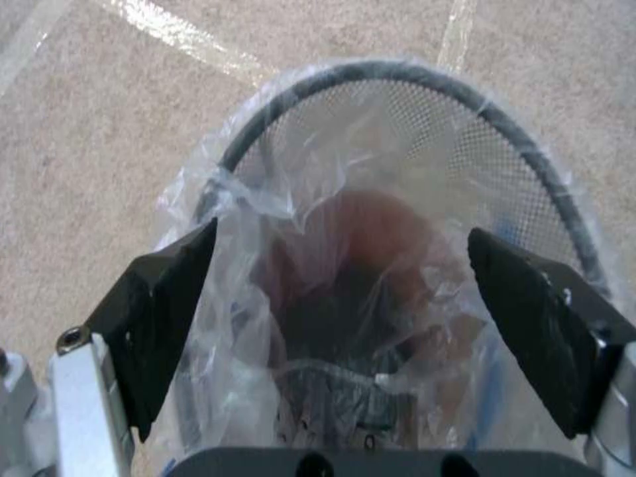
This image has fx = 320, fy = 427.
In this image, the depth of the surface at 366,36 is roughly 54.8 cm.
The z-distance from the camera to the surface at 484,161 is 21.4 cm.
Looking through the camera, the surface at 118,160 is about 46.4 cm away.
